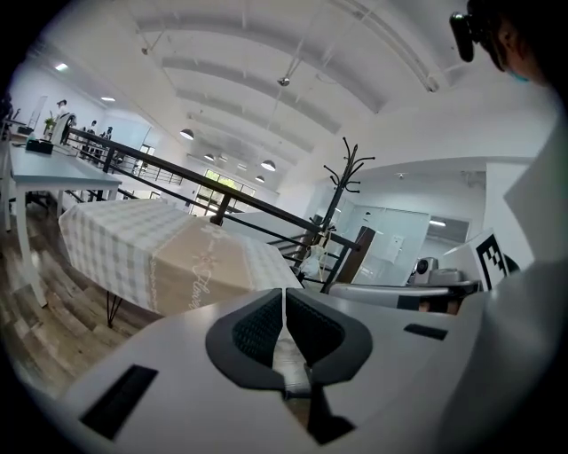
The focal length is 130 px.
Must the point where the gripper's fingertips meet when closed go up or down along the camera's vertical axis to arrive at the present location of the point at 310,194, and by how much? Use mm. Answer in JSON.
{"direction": "up", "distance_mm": 988}

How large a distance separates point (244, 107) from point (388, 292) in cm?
507.0

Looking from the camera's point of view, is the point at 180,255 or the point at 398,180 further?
the point at 398,180

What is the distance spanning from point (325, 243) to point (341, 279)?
3.394 feet

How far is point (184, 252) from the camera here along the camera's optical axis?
0.390m

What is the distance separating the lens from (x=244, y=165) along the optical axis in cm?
624.5

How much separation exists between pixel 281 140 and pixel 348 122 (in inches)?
97.03

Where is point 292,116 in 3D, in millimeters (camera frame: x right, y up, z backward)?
(237, 3125, -3190)

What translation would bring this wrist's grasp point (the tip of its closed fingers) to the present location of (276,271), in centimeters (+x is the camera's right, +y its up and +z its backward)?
(-4.3, -15.4, -47.8)

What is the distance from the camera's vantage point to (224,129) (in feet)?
14.526

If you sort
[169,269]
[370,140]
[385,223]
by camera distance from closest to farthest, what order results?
[169,269] < [370,140] < [385,223]

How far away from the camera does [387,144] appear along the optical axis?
5.294 ft

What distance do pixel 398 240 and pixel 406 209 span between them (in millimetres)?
795

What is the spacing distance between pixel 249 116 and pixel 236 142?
1.816m

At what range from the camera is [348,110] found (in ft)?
7.692

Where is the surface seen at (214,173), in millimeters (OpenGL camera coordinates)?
(-3590, 2723, -6197)

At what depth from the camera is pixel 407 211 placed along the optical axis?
2.627m

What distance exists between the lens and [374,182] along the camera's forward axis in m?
3.179

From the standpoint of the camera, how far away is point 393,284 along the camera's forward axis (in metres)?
2.439

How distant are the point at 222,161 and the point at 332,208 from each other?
6.792 meters

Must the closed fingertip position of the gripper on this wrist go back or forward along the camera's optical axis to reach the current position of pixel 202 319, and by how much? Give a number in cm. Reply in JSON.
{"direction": "back", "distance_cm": 5.2}

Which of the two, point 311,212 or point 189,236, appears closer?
point 189,236

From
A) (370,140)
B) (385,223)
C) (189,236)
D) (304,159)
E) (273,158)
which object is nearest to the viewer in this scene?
(189,236)

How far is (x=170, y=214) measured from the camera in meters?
0.640

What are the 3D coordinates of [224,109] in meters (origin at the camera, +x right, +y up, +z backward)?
(-1.961, 3.883, -3.400)

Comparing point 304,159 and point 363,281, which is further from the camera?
point 304,159

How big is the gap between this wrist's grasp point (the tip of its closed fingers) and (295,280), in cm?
51.2
